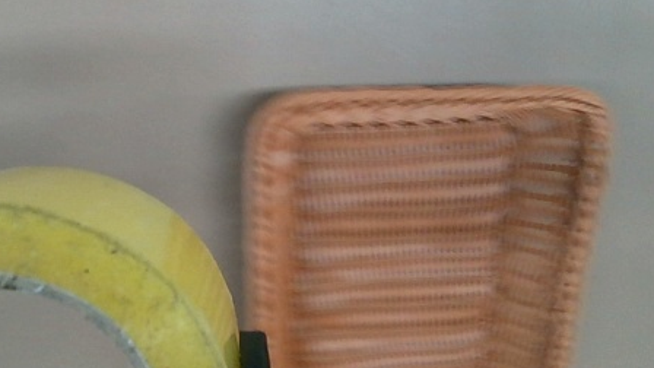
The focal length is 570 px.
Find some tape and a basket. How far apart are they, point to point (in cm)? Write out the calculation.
Tape: at (70, 235), depth ≈ 11.0 cm
Basket: at (421, 216), depth ≈ 44.0 cm
Offset in the image plane ≈ 17.4 cm
Depth offset = 44.0 - 11.0 = 33.0 cm
Straight-line distance = √(offset in the image plane² + depth offset²) = √(17.4² + 33.0²) = 37.3 cm
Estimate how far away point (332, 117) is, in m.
0.381
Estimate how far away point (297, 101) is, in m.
0.365
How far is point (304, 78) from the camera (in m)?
0.404
